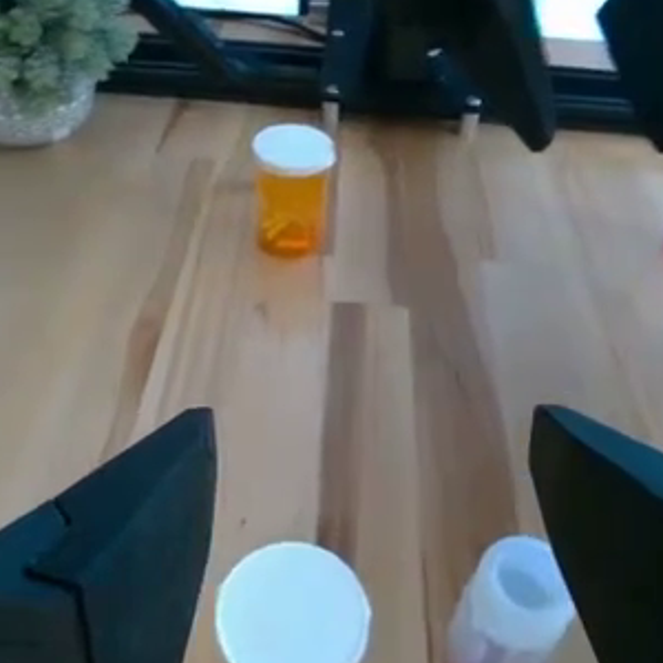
How wide is the orange bottle @ column 295, row 153 from the gripper's point of view? A rough figure will do. Reply in plain English. Answer: The orange bottle @ column 295, row 153 is roughly 39 millimetres across.
Length of the orange bottle @ column 295, row 153? A rough figure will do. Reply in plain English. Answer: End to end, the orange bottle @ column 295, row 153 spans about 75 millimetres.
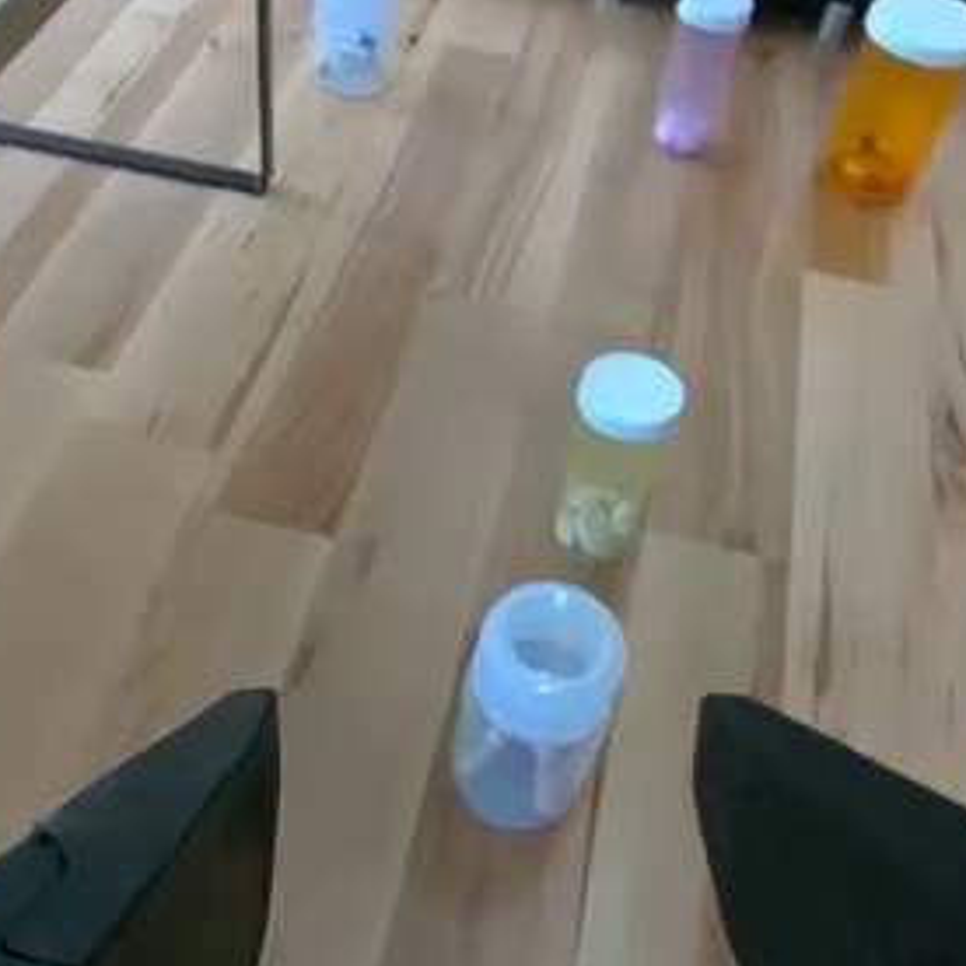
How wide is the white cap @ column 628, row 386 from the gripper's point of view? A rough figure will do. Reply in plain English. Answer: The white cap @ column 628, row 386 is roughly 27 millimetres across.
